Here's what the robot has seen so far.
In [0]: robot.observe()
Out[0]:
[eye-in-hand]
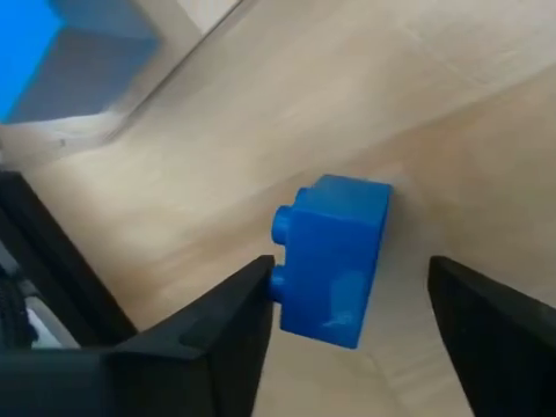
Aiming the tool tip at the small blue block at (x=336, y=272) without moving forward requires 0.6 cm to the left and 1.5 cm up.
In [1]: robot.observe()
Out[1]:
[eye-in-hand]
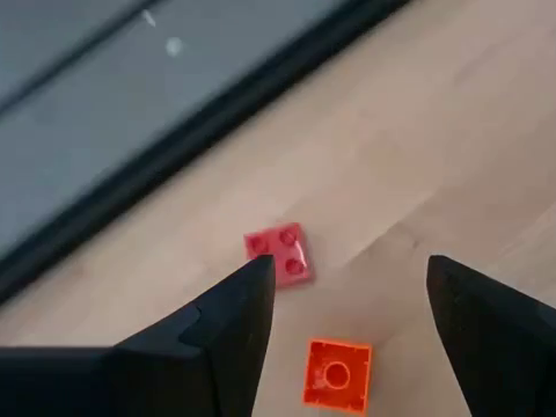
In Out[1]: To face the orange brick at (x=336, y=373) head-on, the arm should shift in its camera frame down.
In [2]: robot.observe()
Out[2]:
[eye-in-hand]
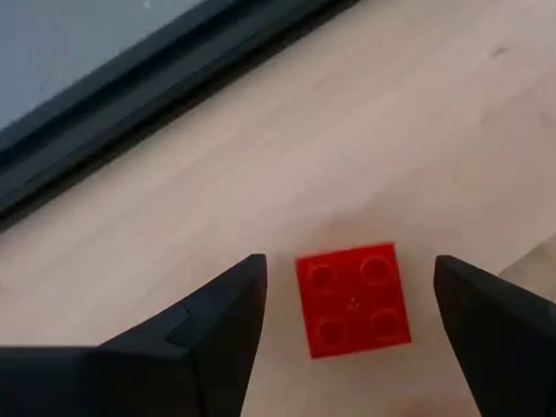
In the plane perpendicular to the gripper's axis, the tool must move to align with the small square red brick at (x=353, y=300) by 0.1 cm to the right and 0.6 cm down.
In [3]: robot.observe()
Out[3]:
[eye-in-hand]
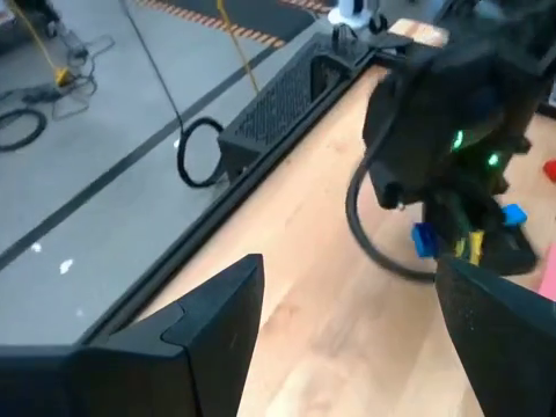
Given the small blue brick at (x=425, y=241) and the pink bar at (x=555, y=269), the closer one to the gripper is the small blue brick.
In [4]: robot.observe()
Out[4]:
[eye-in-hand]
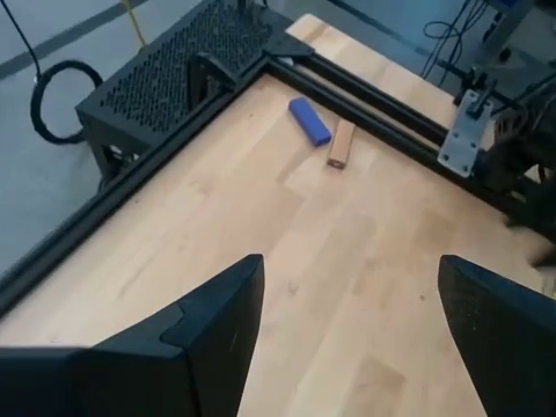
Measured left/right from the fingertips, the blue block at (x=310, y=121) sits 1.8 cm to the left.
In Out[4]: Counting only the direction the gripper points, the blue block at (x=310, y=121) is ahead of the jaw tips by 42.9 cm.
